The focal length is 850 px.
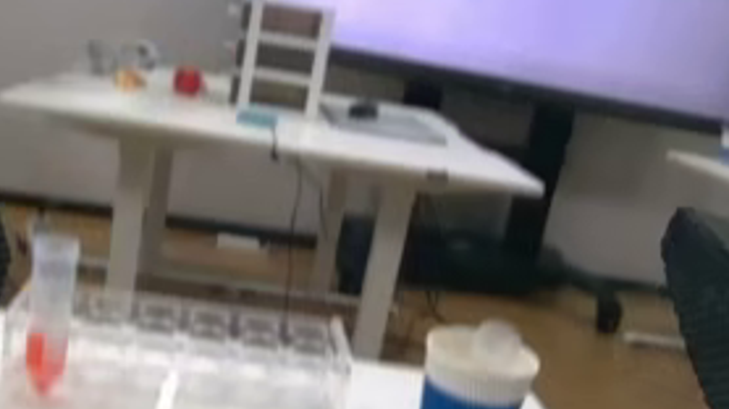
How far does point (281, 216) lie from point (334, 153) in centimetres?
190.2

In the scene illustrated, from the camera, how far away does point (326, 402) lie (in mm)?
603

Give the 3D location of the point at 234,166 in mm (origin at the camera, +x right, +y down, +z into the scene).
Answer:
(-563, -160, 3640)

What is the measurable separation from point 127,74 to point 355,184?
4.333 feet

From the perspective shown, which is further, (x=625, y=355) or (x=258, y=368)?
(x=625, y=355)

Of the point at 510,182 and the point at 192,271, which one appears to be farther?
the point at 192,271

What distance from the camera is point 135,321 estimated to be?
23.54 inches

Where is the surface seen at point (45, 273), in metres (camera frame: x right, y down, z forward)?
(-0.210, 0.045, 0.541)

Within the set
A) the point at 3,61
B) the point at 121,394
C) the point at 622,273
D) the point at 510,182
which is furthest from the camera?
the point at 622,273

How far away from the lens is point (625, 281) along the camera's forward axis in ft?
12.850

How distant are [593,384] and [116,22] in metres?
2.209

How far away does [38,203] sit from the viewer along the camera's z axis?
3.494 m

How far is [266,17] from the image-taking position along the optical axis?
85.44 inches

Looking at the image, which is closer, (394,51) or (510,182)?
(510,182)

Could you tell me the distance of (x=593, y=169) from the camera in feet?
12.267

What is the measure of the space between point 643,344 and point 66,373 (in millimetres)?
2944

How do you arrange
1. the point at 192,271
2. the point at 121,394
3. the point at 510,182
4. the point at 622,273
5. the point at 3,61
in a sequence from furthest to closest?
the point at 622,273
the point at 3,61
the point at 192,271
the point at 510,182
the point at 121,394

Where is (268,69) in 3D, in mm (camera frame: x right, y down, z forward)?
(-250, -342, 2195)

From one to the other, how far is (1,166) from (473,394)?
3.303m

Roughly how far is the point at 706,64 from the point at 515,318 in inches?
45.93

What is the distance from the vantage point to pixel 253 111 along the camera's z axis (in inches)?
82.99

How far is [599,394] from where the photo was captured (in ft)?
8.810

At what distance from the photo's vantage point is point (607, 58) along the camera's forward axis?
3284mm
